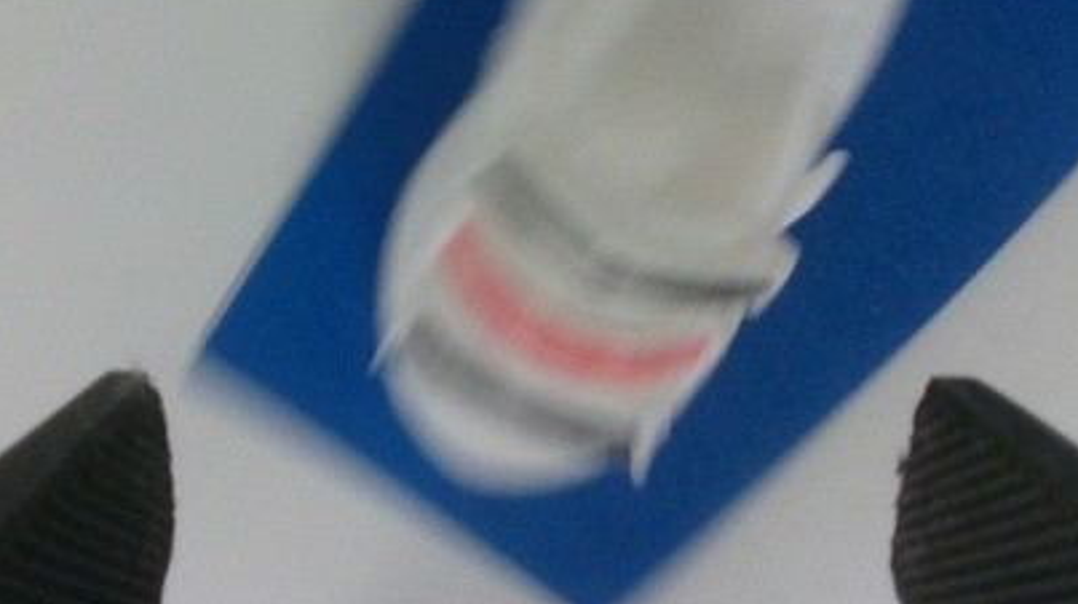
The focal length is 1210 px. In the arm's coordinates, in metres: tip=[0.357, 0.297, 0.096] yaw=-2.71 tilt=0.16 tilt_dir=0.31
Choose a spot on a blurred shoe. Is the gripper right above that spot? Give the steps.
Blurred shoe: at (680, 92)
Spot straight below the gripper: (581, 186)
Gap right in the picture: about 0.016 m
Gap up in the picture: about 0.017 m
Picture right, in the arm's axes = (cos(yaw), sin(yaw)) = (cos(-2.71), sin(-2.71)) = (-0.908, -0.418)
Picture up, in the arm's axes = (-sin(yaw), cos(yaw)) = (0.418, -0.908)
Move = gap right * picture right + gap up * picture up = 0.016 * (-0.908, -0.418) + 0.017 * (0.418, -0.908) = (-0.007, -0.022) m
Goal = tip + move = (0.357, 0.297) + (-0.007, -0.022) = (0.350, 0.275) m
Distance to move = sqrt((-0.007)^2 + (-0.022)^2) = 0.023 m
Lined up (within 0.02 m)? 0.023 >= 0.02, so no
